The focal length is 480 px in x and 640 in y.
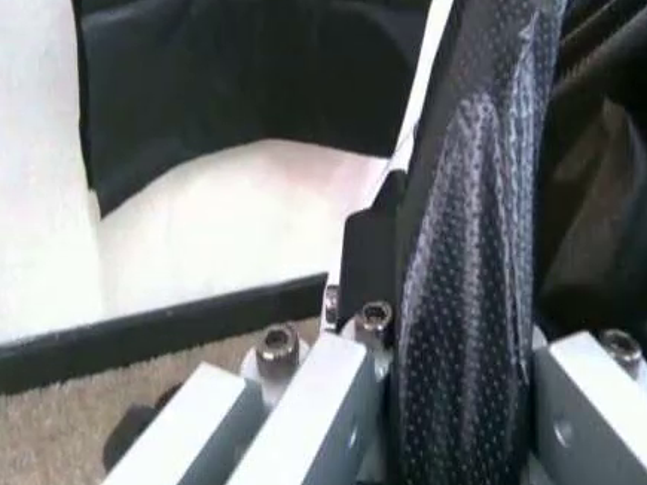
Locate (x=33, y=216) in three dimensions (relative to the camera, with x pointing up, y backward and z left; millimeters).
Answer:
(17, -424, 240)

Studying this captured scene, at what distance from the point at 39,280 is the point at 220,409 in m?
0.45

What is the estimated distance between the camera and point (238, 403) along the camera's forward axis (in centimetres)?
8.2

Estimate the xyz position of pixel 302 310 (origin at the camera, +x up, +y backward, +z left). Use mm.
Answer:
(-66, -642, 25)

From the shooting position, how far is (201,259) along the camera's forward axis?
534 mm

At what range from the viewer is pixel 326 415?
2.87 inches

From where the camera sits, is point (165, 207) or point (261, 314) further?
point (261, 314)

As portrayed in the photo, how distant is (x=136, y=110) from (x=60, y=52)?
71 millimetres

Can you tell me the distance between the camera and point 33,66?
14.26 inches

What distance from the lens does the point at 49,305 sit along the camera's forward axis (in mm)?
478

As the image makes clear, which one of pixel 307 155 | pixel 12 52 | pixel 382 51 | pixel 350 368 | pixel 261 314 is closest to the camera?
pixel 350 368

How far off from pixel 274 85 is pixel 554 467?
37.7 centimetres

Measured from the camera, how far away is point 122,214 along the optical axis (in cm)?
46.3

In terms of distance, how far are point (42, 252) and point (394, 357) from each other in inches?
17.30

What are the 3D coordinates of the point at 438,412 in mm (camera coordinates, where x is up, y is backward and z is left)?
(-22, -85, -20)

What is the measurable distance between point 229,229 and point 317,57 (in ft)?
0.59

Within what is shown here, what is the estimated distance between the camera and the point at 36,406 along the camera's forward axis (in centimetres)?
50.3

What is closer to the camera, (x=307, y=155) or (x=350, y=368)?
(x=350, y=368)

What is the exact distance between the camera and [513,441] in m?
0.08

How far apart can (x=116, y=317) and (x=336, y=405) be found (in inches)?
19.64

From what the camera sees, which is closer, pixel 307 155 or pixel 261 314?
pixel 307 155

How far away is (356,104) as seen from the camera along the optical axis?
1.525 ft

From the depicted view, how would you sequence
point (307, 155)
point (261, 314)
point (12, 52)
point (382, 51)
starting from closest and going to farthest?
point (12, 52)
point (382, 51)
point (307, 155)
point (261, 314)
